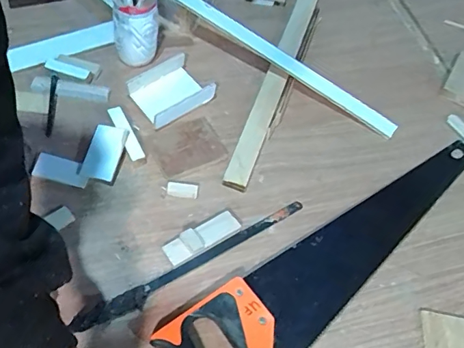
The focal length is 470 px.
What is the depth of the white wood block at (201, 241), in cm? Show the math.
Edges: (166, 256), (236, 217)
Real size parallel to the image plane: about 9.5 cm
Size in pixels = sqrt((236 - 166)^2 + (256 - 217)^2) = 80 px
Distance from the camera = focal length * real size / size in pixels = 470 * 9.5 / 80 = 55.8 cm
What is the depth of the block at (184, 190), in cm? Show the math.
Edges: (166, 188), (198, 191)
Real size parallel to the image plane: about 4.1 cm
Size in pixels = sqrt((198 - 166)^2 + (191 - 188)^2) = 32 px
Distance from the camera = focal length * real size / size in pixels = 470 * 4.1 / 32 = 60.2 cm
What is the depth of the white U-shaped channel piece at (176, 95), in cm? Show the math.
Edges: (148, 119), (214, 83)
Real size parallel to the image plane: about 10.7 cm
Size in pixels = sqrt((214 - 148)^2 + (119 - 83)^2) = 75 px
Distance from the camera = focal length * real size / size in pixels = 470 * 10.7 / 75 = 67.1 cm
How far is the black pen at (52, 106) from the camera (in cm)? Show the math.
Edges: (55, 74), (48, 137)
Real size parallel to the image plane: about 8.7 cm
Size in pixels = sqrt((55 - 48)^2 + (137 - 74)^2) = 63 px
Distance from the camera = focal length * real size / size in pixels = 470 * 8.7 / 63 = 64.9 cm
